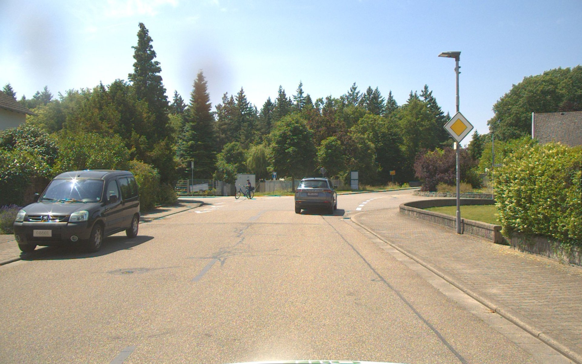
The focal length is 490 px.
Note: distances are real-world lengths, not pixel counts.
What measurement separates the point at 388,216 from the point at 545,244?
34.4ft

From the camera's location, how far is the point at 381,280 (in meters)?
7.59

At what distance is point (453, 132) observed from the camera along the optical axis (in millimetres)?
13281

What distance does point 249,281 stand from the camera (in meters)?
7.50

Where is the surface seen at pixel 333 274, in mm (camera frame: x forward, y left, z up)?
(8013, -618, -1497)

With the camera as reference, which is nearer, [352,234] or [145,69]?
[352,234]

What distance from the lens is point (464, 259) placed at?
9.43 metres

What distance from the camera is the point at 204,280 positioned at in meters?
7.62

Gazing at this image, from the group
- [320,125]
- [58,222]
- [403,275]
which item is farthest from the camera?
[320,125]

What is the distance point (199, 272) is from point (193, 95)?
2009 inches

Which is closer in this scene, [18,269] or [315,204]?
[18,269]

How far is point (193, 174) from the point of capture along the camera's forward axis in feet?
184

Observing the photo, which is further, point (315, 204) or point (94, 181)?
point (315, 204)

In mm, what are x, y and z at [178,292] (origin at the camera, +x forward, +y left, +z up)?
(6779, 1619, -1495)

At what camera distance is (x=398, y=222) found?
1717cm

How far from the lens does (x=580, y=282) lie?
7033 millimetres

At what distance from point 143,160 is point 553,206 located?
19768 mm

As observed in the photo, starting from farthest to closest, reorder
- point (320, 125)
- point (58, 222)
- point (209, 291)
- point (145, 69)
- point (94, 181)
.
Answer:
point (320, 125) > point (145, 69) > point (94, 181) > point (58, 222) > point (209, 291)

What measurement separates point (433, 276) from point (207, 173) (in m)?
52.2

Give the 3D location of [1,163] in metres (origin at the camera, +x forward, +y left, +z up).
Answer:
(16.63, 10.00, 0.49)

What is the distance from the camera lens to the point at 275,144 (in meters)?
60.6

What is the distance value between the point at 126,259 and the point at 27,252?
7.97 feet

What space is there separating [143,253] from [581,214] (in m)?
8.31
